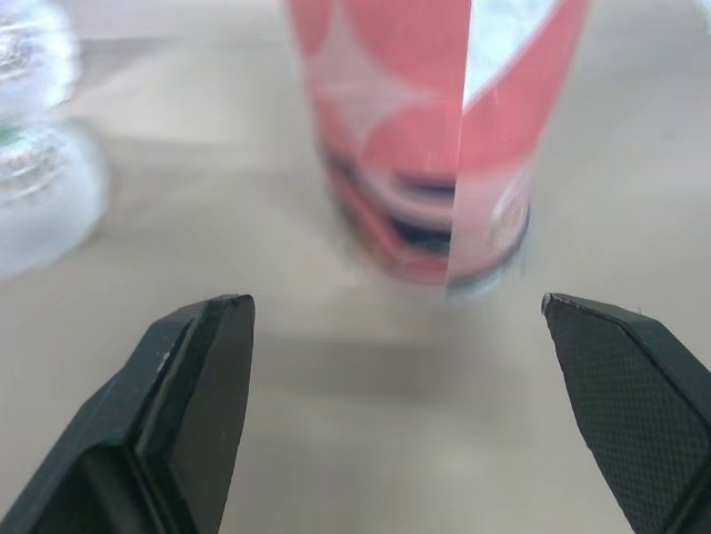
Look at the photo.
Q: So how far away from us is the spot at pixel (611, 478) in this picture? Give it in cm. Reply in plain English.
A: In this image, the depth of the spot at pixel (611, 478) is roughly 7.6 centimetres.
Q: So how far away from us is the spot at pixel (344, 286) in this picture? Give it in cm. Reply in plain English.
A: In this image, the depth of the spot at pixel (344, 286) is roughly 13.4 centimetres.
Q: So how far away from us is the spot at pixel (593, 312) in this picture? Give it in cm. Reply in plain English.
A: In this image, the depth of the spot at pixel (593, 312) is roughly 8.3 centimetres.
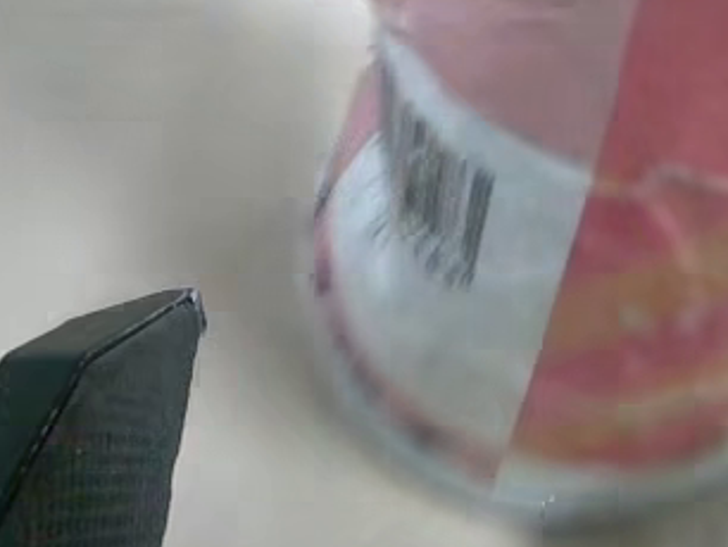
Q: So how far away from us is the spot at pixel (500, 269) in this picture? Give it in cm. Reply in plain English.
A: In this image, the depth of the spot at pixel (500, 269) is roughly 8.0 centimetres.
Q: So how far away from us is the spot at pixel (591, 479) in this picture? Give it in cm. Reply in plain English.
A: In this image, the depth of the spot at pixel (591, 479) is roughly 9.9 centimetres.
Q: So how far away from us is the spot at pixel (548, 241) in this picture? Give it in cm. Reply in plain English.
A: In this image, the depth of the spot at pixel (548, 241) is roughly 7.5 centimetres.
